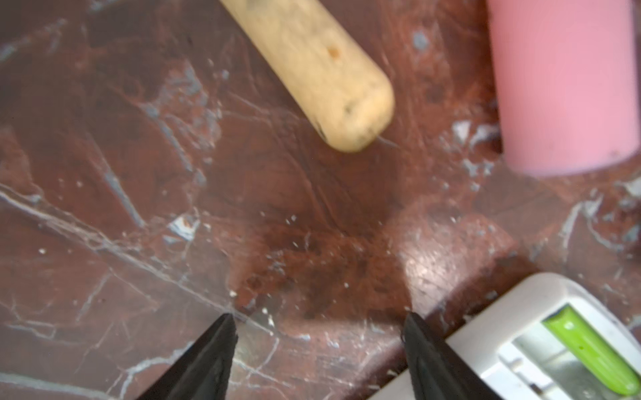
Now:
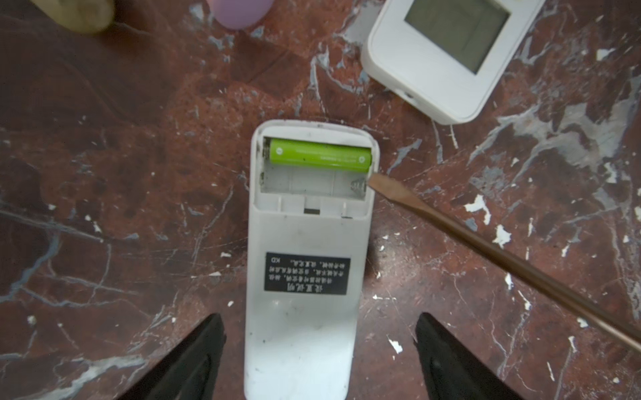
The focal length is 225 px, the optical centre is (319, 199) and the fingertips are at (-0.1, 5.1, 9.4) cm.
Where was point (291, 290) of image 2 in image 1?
out of view
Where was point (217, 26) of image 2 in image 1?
[479, 150]
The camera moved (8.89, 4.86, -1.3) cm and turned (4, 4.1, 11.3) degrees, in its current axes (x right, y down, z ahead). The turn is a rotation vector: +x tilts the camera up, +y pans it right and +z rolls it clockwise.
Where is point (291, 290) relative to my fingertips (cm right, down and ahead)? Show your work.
In image 1: out of view, so can't triangulate
Depth ≈ 10.1 cm
Right of the camera ≈ -1.3 cm
Down from the camera ≈ 3.8 cm
Offset = (right, down, depth) - fingertips = (-1.3, 3.8, 10.1) - (-0.1, 5.1, 9.4) = (-1.2, -1.3, 0.7) cm
Between the fingers? maybe
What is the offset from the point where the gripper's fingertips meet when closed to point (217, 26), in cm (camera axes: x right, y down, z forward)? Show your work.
In image 1: (479, 150)
Lens distortion: small
Corrected for the turn = (479, 150) rotated by (-4, -4.1, -11.3) degrees = (443, 141)
Parallax in x = 443 - 217 = 226 px
Pixels from centre = 443 - 319 = 124 px
Depth = (focal length · move right - pixels from centre · move ahead) / parallax = (225 · 8.89 - 124 · (-1.3)) / 226 = (2000.25 - (-161.2)) / 226 = 2161.45 / 226 = 9.6 cm
Right of the camera ≈ -4.4 cm
Down from the camera ≈ -6.9 cm
Offset = (right, down, depth) - fingertips = (-4.4, -6.9, 9.6) - (-0.1, 5.1, 9.4) = (-4.3, -12.0, 0.2) cm
Between the fingers? no
